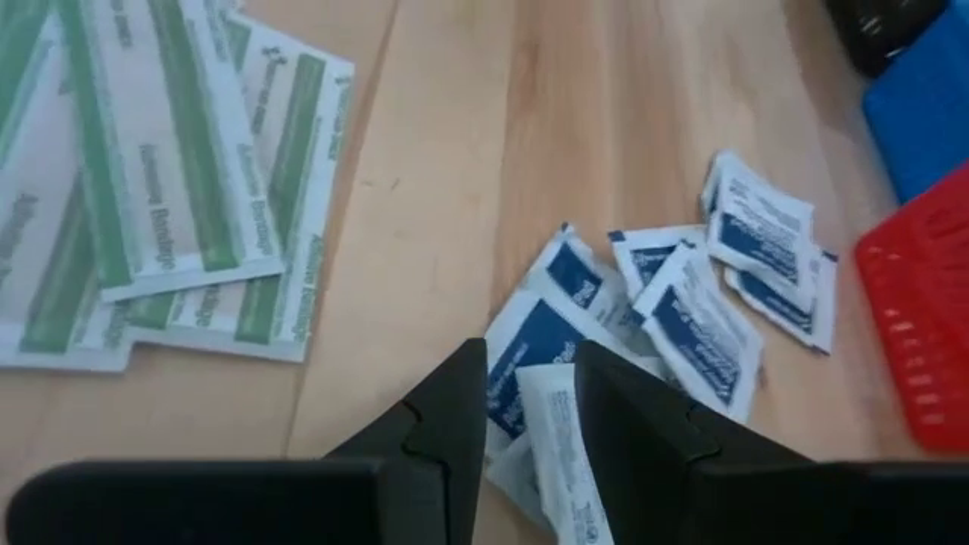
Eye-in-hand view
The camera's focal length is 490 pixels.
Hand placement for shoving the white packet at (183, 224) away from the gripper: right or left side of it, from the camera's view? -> Right.
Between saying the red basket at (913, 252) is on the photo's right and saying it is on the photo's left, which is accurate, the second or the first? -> The first.
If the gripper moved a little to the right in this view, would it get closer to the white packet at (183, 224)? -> No.
